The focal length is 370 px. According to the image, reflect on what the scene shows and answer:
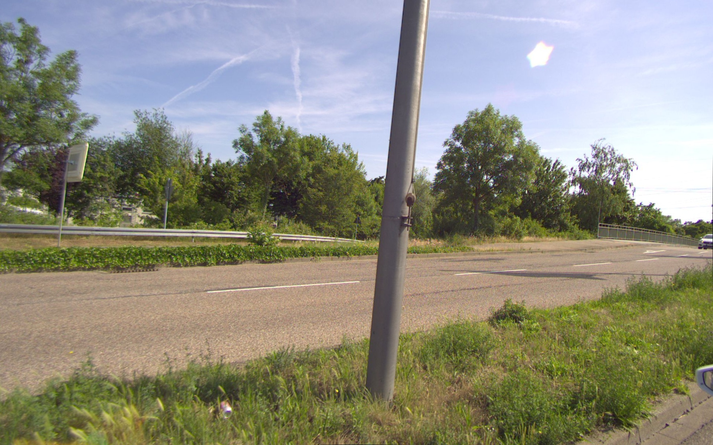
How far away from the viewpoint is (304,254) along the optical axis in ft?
36.1

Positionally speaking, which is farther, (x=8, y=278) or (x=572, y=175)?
(x=572, y=175)

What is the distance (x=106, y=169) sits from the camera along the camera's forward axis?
104 feet

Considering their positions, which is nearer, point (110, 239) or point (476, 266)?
point (476, 266)

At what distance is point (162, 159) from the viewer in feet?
115

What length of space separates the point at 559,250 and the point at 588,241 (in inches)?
272

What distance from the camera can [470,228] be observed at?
20772mm

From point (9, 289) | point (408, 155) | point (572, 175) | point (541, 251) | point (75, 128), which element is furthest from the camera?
point (572, 175)

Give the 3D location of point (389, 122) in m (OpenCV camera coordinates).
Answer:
(0.20, -0.66, 2.44)

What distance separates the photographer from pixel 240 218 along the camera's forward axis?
70.1 ft

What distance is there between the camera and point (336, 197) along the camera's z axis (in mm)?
32286

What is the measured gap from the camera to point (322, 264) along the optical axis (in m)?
10.5

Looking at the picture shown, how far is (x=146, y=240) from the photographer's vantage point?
53.4 ft

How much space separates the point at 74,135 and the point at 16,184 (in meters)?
23.8

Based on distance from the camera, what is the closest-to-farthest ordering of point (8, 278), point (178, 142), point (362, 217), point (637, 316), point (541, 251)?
point (637, 316), point (8, 278), point (541, 251), point (178, 142), point (362, 217)

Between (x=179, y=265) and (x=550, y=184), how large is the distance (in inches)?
1090

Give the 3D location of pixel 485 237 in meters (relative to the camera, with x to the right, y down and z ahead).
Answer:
(7.06, 0.68, 20.47)

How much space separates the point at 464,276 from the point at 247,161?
56.3ft

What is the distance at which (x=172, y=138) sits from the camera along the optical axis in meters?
36.9

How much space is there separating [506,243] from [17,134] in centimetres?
2128

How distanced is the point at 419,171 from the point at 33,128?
4629cm

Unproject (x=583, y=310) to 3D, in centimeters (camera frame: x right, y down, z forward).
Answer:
(317, 116, 518)
